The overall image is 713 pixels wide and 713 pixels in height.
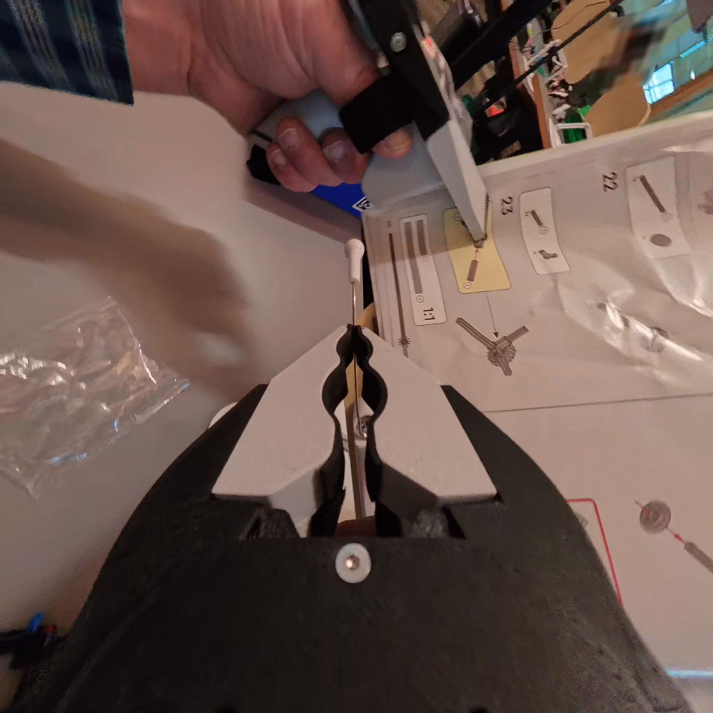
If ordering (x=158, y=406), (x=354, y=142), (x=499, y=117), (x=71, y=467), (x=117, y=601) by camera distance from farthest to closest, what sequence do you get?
(x=499, y=117), (x=158, y=406), (x=71, y=467), (x=354, y=142), (x=117, y=601)

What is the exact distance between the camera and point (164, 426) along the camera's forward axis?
0.792 ft

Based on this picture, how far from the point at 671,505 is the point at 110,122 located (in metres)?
0.443

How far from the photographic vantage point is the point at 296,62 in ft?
0.478

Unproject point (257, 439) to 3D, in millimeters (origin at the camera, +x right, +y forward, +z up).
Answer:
(-25, 76, -21)

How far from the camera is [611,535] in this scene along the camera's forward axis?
122 mm

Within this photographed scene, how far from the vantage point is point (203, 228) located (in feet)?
0.947

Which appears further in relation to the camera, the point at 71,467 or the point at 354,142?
the point at 71,467

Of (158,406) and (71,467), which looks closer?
(71,467)

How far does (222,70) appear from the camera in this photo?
16.2 cm

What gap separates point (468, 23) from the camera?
2.229 m

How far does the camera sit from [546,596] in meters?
0.046

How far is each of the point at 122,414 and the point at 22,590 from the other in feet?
0.361

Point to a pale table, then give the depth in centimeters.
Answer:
(115, 189), 24.7 centimeters

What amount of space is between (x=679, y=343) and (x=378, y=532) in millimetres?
158

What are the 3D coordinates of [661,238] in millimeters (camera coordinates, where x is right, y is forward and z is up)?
(147, 144, 57)

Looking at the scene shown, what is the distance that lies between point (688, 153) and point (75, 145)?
15.59 inches

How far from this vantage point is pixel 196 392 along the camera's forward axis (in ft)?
0.856
